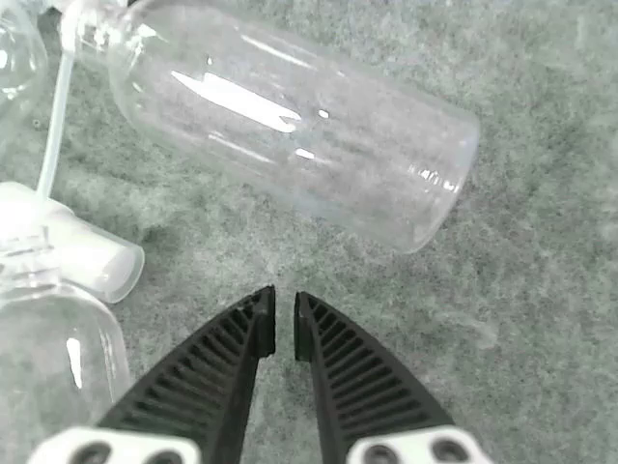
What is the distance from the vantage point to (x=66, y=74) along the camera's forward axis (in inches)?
5.70

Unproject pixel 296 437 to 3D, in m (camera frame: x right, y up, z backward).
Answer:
(-0.007, -0.064, -0.136)

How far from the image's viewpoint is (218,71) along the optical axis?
0.497ft

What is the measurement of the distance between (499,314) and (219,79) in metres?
0.124

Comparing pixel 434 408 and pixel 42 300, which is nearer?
pixel 434 408

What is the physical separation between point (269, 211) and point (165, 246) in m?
0.035

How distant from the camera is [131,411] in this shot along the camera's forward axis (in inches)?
3.28

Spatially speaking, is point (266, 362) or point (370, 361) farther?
point (266, 362)

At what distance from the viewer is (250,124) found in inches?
5.87

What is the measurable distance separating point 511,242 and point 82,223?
137 millimetres

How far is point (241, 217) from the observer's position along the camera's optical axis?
144 mm

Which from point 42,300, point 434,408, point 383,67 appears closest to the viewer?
point 434,408

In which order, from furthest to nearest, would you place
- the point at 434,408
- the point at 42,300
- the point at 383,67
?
the point at 383,67
the point at 42,300
the point at 434,408

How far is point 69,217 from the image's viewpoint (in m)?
0.127

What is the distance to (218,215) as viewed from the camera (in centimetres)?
14.4

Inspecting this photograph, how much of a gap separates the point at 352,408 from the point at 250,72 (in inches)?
4.55

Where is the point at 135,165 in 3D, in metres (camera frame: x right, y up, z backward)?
(-0.060, 0.022, -0.144)

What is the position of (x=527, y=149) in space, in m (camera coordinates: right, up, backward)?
(0.074, 0.029, -0.154)

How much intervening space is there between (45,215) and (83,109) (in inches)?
1.65

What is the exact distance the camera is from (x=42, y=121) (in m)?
0.143

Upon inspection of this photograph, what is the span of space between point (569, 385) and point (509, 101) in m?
0.099

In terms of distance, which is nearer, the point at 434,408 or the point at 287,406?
the point at 434,408

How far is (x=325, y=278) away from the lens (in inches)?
5.64
